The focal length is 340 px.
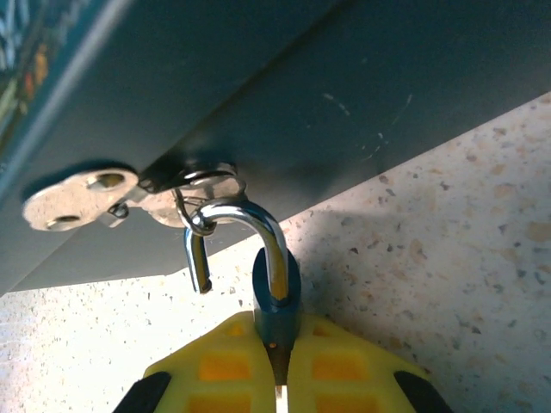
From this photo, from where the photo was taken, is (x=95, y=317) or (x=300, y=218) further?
(x=95, y=317)

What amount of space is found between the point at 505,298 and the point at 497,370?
0.049ft

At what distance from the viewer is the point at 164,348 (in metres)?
0.145

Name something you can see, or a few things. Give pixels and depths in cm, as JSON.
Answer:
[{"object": "padlock", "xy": [275, 292], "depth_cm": 7.2}]

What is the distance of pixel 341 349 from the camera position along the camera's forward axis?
0.236ft

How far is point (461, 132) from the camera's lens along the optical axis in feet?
0.246

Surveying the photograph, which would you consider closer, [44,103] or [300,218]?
[44,103]

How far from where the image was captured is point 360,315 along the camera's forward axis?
0.089 m

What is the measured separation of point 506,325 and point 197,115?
72 millimetres

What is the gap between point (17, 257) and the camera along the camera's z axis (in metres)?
0.070

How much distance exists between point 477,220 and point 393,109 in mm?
33

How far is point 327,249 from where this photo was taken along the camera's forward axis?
96mm

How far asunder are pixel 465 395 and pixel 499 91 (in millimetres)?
64

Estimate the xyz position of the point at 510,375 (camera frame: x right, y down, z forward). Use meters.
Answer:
(0.048, 0.034, 0.068)

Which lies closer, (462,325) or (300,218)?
(462,325)

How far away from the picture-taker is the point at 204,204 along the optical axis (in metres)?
0.067

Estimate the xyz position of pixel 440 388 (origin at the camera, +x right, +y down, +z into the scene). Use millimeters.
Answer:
(37, 41, 76)

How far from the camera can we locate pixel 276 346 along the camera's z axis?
76 millimetres
